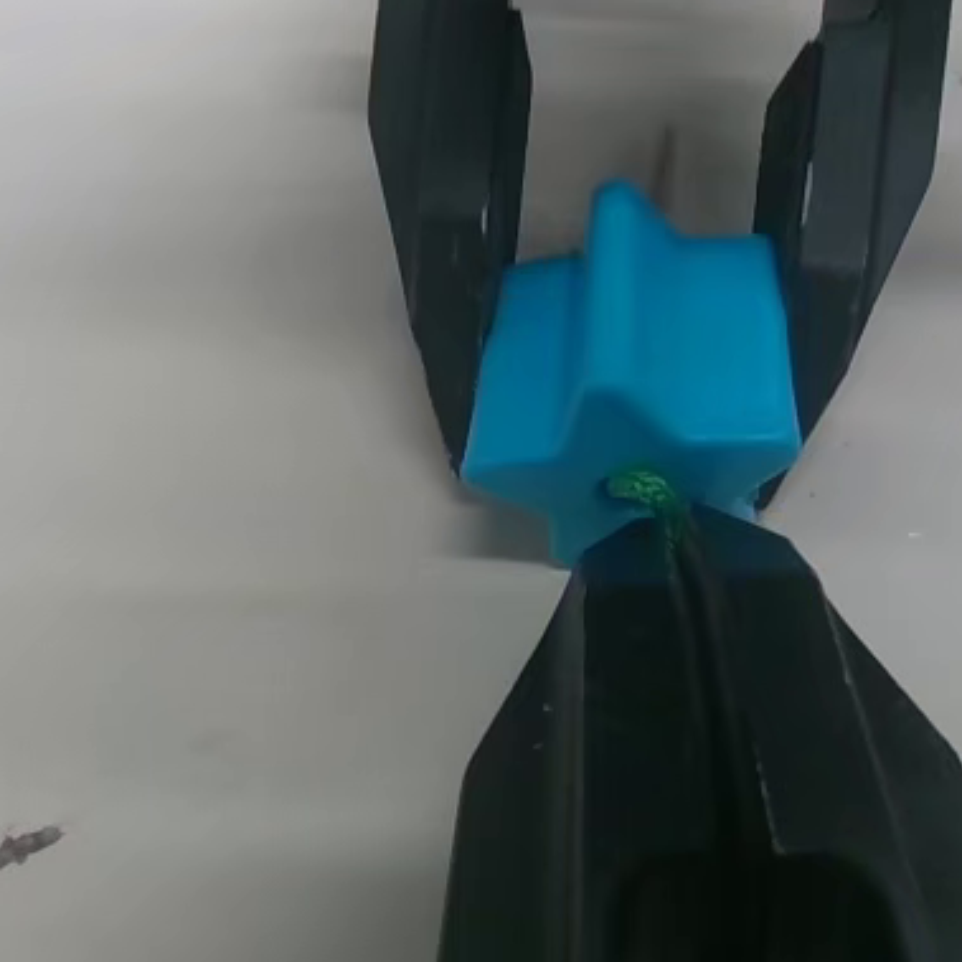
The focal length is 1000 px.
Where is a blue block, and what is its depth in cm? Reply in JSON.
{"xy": [638, 354], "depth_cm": 9.6}
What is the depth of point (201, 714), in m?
0.108
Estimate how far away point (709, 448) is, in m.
0.096
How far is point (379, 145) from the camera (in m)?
0.107
